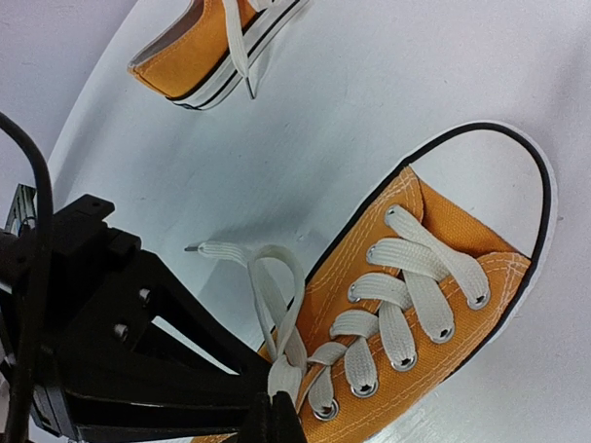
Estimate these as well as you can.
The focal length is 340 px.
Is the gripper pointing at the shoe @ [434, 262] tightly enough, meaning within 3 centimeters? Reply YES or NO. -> NO.
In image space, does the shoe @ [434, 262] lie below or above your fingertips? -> Above.
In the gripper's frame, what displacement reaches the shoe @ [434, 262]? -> 5.5 centimeters to the right, then 3.0 centimeters up, then 3.2 centimeters forward.
